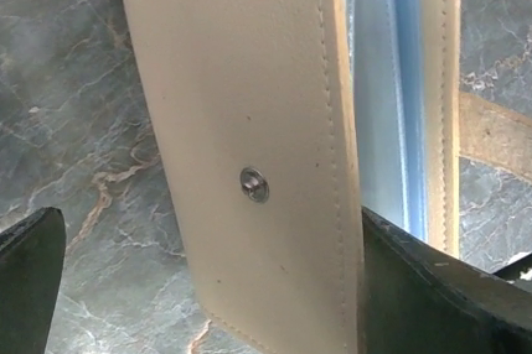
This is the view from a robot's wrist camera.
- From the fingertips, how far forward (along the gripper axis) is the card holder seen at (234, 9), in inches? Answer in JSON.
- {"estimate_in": 0.7}
